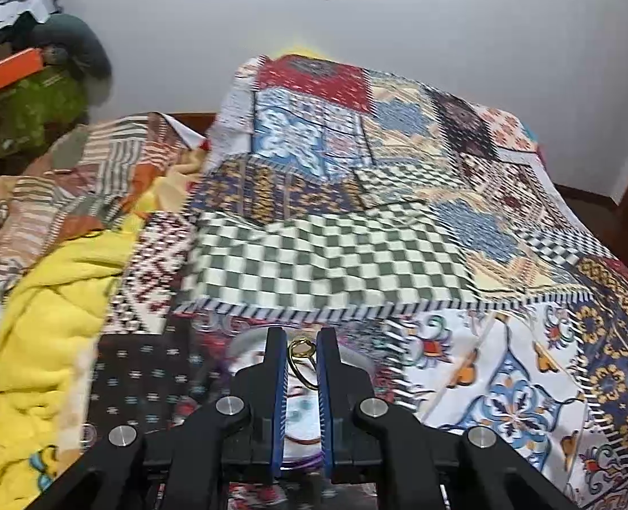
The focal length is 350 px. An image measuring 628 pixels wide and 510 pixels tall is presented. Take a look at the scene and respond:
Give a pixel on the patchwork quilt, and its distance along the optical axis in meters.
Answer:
(417, 225), 0.348 meters

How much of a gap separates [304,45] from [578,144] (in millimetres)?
1573

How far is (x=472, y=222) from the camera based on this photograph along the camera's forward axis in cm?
39.8

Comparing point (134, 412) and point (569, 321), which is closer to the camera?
point (134, 412)

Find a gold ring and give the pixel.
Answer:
(301, 346)

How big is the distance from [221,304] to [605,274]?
1.417 feet

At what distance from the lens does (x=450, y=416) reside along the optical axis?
8.88 inches

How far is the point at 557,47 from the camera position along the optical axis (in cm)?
114.2

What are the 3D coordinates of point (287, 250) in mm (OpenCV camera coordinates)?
(-23, -4, 312)

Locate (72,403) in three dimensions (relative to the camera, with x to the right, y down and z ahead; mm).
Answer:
(-200, 124, 220)

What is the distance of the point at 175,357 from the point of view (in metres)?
0.234

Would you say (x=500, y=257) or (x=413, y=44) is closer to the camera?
(x=500, y=257)

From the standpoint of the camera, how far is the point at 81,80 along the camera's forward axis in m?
1.197

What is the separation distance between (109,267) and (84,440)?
204mm

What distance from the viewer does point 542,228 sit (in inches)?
20.63

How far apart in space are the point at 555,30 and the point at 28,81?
2238 mm

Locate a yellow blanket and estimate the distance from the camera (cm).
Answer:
[46, 305], 28.8 cm

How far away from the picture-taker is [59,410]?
0.717 ft

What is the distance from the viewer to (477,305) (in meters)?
0.280

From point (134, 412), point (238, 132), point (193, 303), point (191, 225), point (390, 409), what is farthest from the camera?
point (238, 132)
